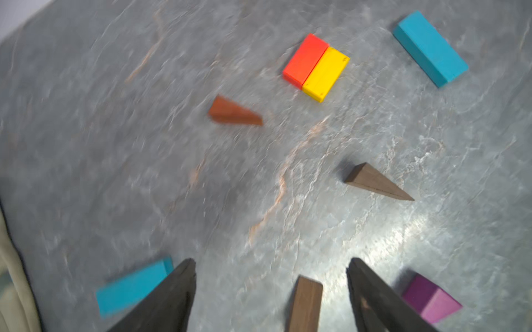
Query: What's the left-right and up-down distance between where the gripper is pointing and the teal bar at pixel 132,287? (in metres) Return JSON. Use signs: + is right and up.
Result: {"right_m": -0.158, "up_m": -0.131}
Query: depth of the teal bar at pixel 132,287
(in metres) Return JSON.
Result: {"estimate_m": 0.218}
